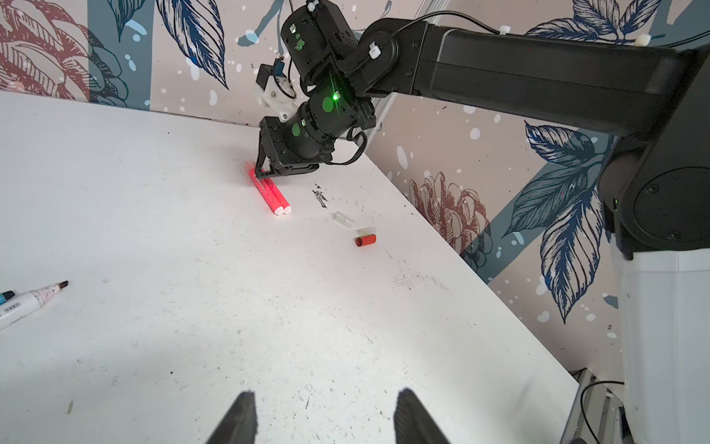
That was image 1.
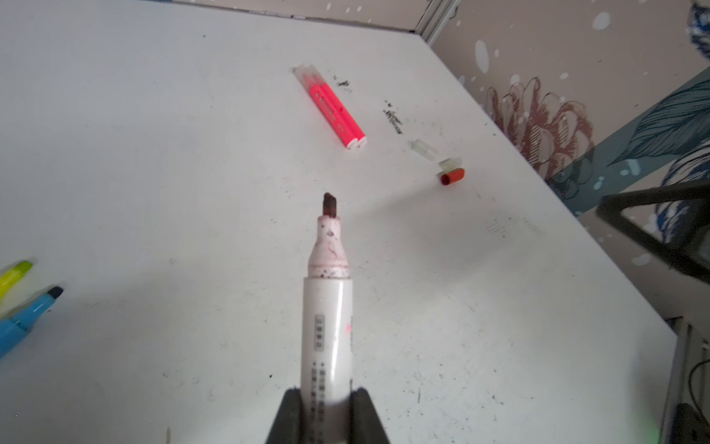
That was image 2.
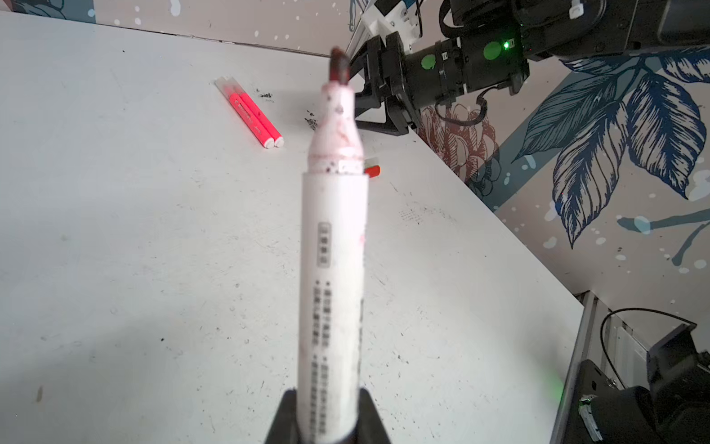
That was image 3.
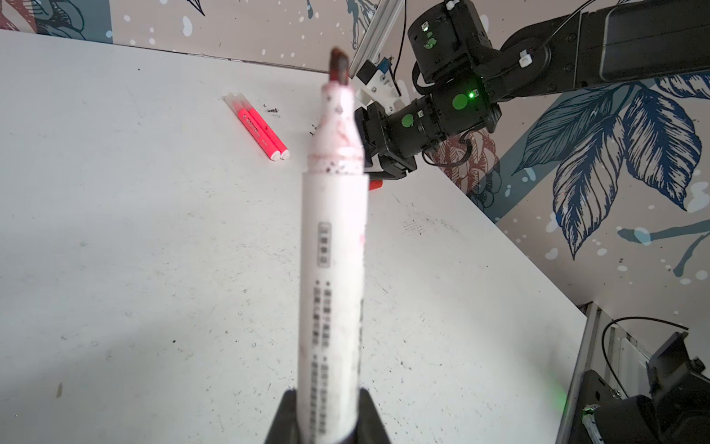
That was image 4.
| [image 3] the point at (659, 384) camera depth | 328 mm |
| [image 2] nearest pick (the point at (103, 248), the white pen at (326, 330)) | the white pen at (326, 330) |
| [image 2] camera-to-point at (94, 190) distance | 212 mm |
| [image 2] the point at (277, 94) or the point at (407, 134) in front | the point at (277, 94) |
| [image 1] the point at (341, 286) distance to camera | 434 mm |
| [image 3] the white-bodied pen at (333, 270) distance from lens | 62 mm |
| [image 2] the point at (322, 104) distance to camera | 393 mm |
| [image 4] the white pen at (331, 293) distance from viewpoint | 62 mm |
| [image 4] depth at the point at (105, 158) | 285 mm |
